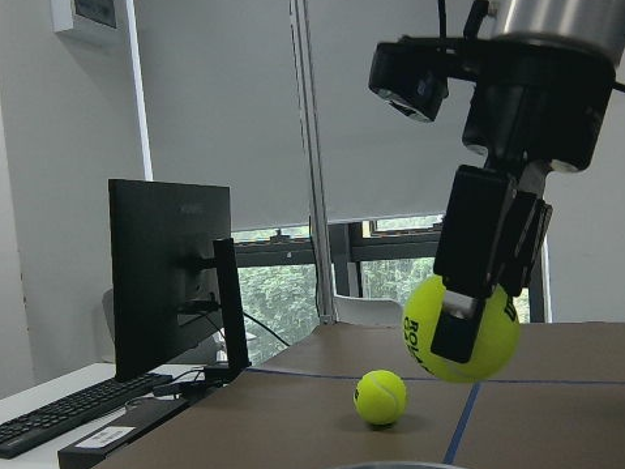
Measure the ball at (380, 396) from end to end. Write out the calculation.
True span ≈ 6.7 cm
Edge pixels: (380, 370), (380, 425)
Span in the image = 425 - 370 = 55 px
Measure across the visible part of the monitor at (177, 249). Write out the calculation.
True span ≈ 31.3 cm
Edge pixels: (175, 183), (181, 353)
Span in the image = sqrt((181 - 175)^2 + (353 - 183)^2) = 170 px
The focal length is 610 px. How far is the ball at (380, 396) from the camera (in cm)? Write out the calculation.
Depth = focal length * true span / span in the image = 610 * 6.7 / 55 = 74.3 cm
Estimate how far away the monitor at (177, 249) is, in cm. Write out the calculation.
Depth = focal length * true span / span in the image = 610 * 31.3 / 170 = 112.3 cm
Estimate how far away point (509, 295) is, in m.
0.386
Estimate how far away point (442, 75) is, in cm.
37.9
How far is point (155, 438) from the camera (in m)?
0.781
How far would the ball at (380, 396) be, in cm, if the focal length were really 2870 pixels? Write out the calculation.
Depth = focal length * true span / span in the image = 2870 * 6.7 / 55 = 349.6 cm
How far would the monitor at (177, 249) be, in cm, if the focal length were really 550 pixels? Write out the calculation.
Depth = focal length * true span / span in the image = 550 * 31.3 / 170 = 101.3 cm
